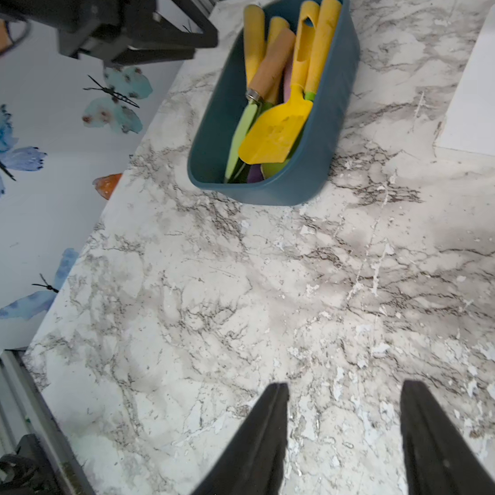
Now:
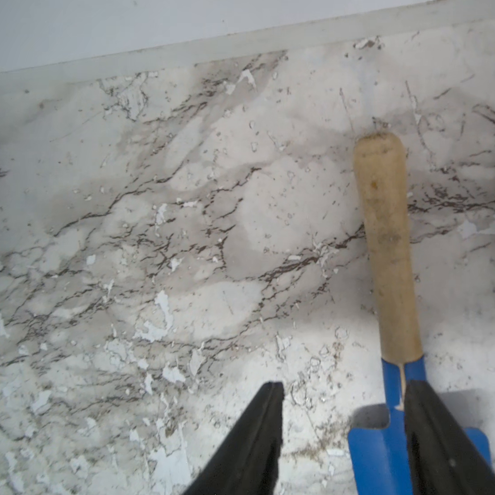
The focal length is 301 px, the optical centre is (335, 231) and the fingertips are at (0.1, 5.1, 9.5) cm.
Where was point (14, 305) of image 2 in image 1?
[389, 279]
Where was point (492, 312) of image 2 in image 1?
out of view
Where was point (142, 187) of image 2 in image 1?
out of view
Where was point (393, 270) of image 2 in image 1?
out of view
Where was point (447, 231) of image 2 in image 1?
out of view
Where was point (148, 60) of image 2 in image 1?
out of view
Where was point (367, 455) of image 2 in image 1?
out of view
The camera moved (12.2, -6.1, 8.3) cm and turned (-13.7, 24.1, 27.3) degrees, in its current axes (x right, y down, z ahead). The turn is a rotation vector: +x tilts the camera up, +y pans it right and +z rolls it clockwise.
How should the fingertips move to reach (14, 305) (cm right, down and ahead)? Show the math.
Same point in image 1: (389, 279)
Lens distortion: small
Without the rotation = (389, 279) rotated by (13.7, -24.1, -27.3) degrees = (264, 208)
Shift in x = 264 - 14 = 250 px
Pixels from centre = 264 - 335 = -71 px
Depth = (focal length * move right - pixels from centre * move ahead) / shift = (301 * 12.2 - (-71) * 8.3) / 250 = (3672.2 - (-589.3)) / 250 = 4261.5 / 250 = 17.0 cm
Right of the camera ~ -18.3 cm
Down from the camera ~ 3.9 cm
Offset = (right, down, depth) - fingertips = (-18.3, 3.9, 17.0) - (0.1, 5.1, 9.5) = (-18.4, -1.2, 7.5) cm
Would closing now pinch that exact spot? no
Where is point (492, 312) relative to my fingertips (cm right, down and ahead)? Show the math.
Same point in image 1: out of view, so can't triangulate
Depth by eye ~ 13.6 cm
Right of the camera ~ 7.1 cm
Down from the camera ~ 3.4 cm
Offset = (right, down, depth) - fingertips = (7.1, 3.4, 13.6) - (0.1, 5.1, 9.5) = (7.0, -1.7, 4.1) cm
Would closing now pinch that exact spot? no
